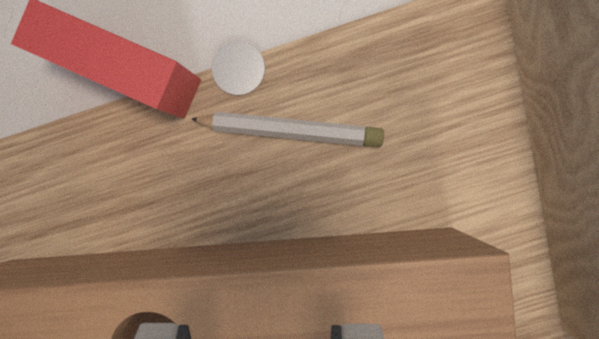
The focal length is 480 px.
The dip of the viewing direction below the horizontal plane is 87 degrees.
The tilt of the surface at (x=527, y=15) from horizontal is 90 degrees.
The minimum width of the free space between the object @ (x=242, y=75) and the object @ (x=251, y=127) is 1 cm.
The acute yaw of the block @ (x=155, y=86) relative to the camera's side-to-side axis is 24 degrees.
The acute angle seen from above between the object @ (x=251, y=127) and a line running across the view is 6 degrees.
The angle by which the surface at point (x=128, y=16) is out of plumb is 90 degrees.
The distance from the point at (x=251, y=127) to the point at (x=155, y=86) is 5 cm.
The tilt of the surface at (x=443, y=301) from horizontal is 0 degrees.
